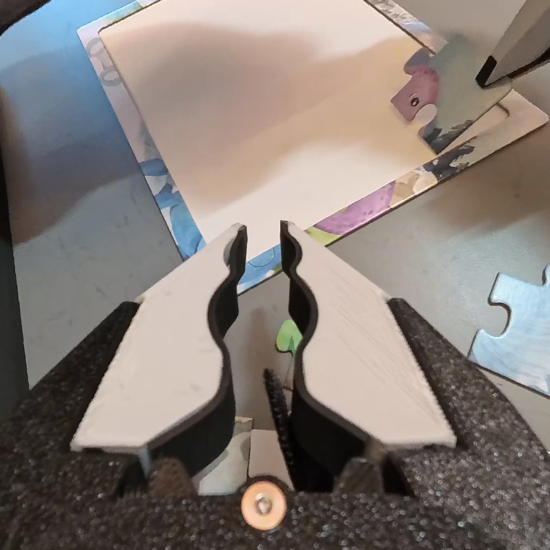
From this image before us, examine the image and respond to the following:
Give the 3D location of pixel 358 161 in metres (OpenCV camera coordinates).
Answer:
(0.049, -0.067, 0.219)

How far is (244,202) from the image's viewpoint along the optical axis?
22.1cm

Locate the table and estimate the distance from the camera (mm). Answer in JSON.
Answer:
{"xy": [500, 234], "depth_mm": 188}

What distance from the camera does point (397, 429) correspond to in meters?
0.07

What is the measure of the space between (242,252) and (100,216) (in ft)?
0.48

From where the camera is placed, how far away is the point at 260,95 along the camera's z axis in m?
0.26

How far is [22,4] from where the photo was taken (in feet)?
0.46

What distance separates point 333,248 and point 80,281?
14.6 centimetres

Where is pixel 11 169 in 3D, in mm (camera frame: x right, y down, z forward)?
(-189, -76, 265)

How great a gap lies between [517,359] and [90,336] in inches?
6.54

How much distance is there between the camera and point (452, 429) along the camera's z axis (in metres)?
0.07

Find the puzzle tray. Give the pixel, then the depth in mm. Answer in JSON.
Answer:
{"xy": [524, 127], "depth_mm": 210}

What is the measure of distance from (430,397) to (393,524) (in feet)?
0.09

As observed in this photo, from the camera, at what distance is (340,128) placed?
0.23 metres

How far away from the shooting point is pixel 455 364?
0.258 ft

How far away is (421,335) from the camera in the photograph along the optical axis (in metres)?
0.09
